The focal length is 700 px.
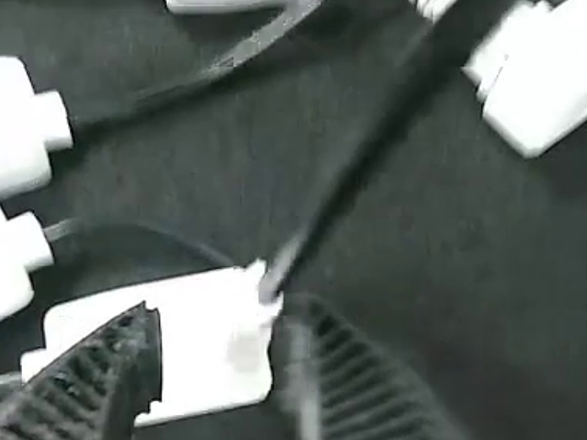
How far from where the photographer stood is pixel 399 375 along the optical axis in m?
0.110

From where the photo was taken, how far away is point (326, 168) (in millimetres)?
188

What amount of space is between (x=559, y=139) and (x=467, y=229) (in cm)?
3.8

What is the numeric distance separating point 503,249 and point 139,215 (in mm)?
94

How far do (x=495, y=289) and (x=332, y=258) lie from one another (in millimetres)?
42

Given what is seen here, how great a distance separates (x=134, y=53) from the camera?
194 mm

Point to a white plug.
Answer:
(206, 338)

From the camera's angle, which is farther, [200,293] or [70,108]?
[70,108]

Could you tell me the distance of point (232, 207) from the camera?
182 millimetres

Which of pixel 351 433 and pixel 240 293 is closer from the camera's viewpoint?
pixel 351 433

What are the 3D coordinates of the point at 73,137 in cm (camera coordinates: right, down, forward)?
(-5.8, -2.2, 18.4)

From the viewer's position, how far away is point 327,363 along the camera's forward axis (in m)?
0.113

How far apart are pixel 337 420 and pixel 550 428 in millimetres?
92

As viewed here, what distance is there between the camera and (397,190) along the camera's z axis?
0.615 feet

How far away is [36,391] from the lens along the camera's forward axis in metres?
0.103

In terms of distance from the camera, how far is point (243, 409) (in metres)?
0.165

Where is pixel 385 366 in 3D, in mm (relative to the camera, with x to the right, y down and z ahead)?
(15, 23, 112)
